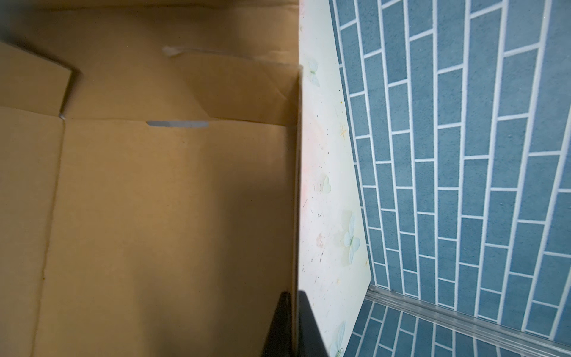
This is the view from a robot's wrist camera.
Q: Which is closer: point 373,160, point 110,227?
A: Point 110,227.
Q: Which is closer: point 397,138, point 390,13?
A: Point 390,13.
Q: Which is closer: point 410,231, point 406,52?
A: Point 406,52.
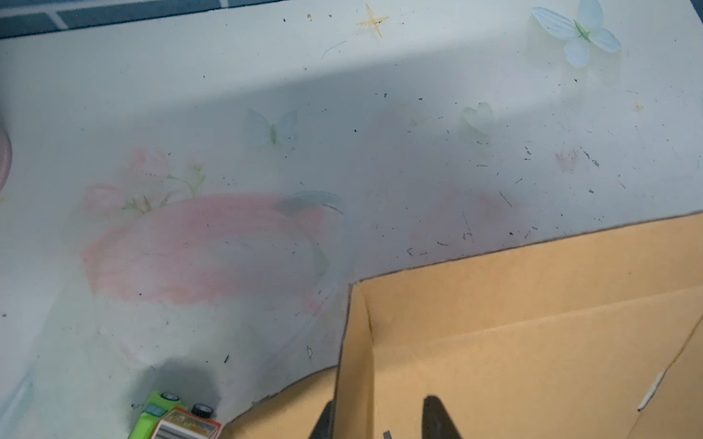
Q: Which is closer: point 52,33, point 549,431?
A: Point 549,431.
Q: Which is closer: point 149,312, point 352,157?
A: Point 149,312.
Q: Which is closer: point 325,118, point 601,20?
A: Point 325,118.
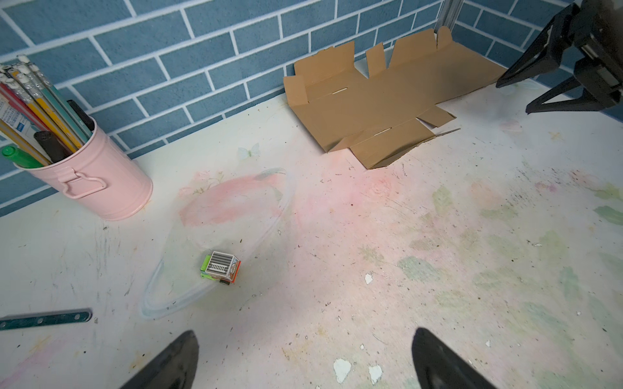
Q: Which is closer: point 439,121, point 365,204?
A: Point 365,204.
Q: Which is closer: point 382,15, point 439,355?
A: Point 439,355.
